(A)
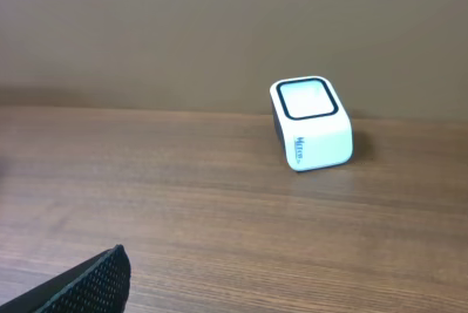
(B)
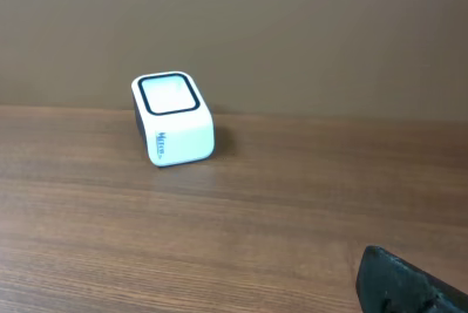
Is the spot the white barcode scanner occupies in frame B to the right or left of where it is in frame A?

left

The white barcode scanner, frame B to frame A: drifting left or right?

right

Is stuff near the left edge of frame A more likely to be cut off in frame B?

yes

